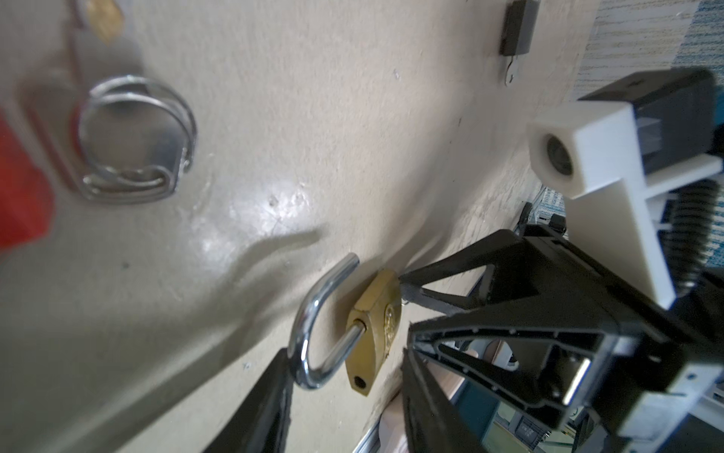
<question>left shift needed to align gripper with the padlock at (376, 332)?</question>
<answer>no</answer>
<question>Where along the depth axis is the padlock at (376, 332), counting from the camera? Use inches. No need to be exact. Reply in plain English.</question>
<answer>The camera depth at the padlock at (376, 332) is 5 in.</answer>
